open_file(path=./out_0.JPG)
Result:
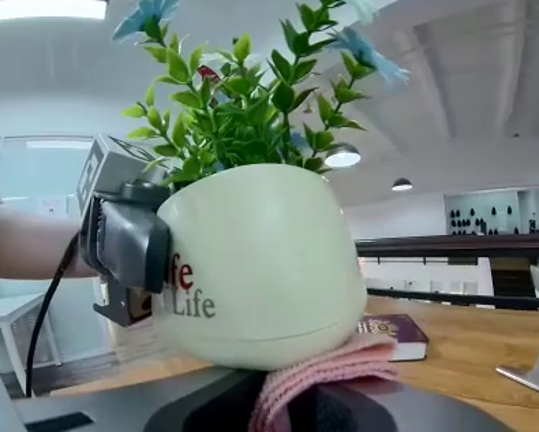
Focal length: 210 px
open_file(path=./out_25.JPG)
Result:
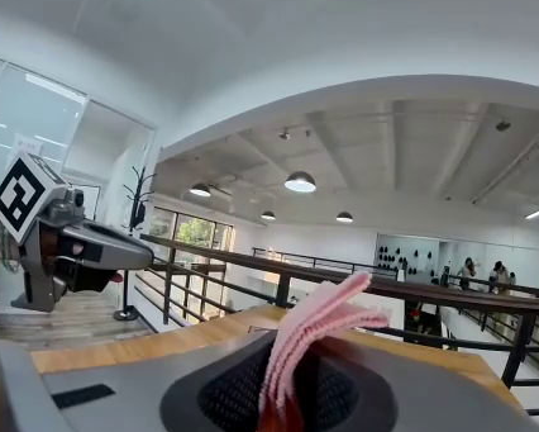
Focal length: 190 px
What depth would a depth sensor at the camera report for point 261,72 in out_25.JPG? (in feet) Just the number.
5.0
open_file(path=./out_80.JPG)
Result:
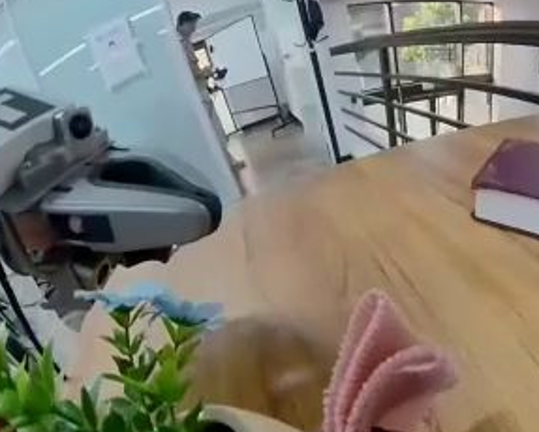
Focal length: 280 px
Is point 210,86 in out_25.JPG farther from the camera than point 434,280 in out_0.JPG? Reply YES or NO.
NO
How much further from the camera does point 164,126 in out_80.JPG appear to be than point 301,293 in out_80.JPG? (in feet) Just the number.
6.8
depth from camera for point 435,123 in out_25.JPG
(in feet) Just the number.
8.3
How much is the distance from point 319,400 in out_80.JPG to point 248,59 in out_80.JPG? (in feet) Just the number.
14.9
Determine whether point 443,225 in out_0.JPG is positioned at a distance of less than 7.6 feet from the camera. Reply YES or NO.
NO
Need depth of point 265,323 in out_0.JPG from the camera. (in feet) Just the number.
0.2
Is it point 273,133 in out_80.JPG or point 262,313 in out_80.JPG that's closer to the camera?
point 262,313 in out_80.JPG
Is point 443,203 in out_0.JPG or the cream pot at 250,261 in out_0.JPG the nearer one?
cream pot at 250,261 in out_0.JPG
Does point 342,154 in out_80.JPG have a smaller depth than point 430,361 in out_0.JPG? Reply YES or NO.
NO
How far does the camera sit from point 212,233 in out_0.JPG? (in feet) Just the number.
0.2
